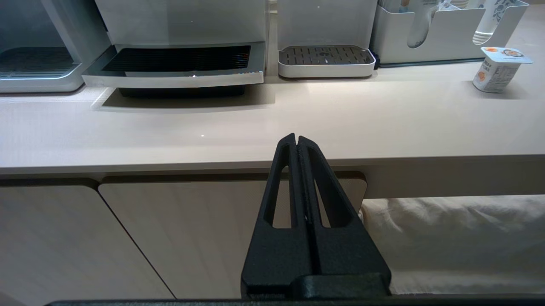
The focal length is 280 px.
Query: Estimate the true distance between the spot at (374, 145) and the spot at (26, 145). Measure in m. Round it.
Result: 0.52 m or so.
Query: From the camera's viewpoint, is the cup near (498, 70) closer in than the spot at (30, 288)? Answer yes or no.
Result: Yes.
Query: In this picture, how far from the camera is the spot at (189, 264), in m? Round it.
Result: It's roughly 0.58 m from the lens.
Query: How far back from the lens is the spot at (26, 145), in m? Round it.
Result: Around 0.42 m.
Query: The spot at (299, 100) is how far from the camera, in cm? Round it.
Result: Looks like 49 cm.
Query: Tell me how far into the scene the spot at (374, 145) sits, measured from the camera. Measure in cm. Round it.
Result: I'd say 40 cm.
